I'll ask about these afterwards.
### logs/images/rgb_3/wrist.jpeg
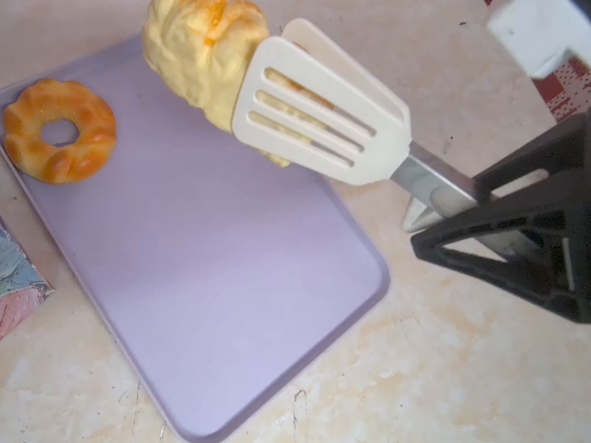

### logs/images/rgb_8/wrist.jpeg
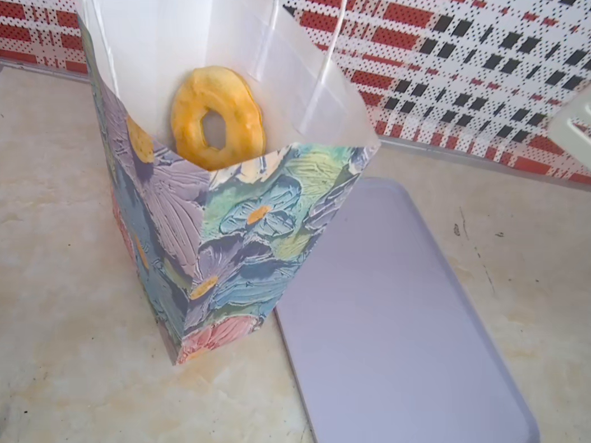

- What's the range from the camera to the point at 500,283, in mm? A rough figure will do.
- 607 mm
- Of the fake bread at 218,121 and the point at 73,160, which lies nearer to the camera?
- the fake bread at 218,121
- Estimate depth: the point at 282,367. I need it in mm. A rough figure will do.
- 419 mm
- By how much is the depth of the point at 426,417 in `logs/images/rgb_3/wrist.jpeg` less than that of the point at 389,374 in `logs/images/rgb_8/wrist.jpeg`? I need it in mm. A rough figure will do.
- 70 mm
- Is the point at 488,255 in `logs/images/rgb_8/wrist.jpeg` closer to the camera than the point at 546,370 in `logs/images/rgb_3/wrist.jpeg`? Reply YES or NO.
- NO
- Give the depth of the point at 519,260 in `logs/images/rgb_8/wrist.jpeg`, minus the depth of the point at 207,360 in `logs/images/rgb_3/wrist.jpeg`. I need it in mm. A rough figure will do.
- 323 mm
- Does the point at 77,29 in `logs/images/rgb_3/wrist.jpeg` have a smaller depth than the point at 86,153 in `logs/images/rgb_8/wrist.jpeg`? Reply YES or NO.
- YES
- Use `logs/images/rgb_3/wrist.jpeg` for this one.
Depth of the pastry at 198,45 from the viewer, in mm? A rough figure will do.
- 189 mm
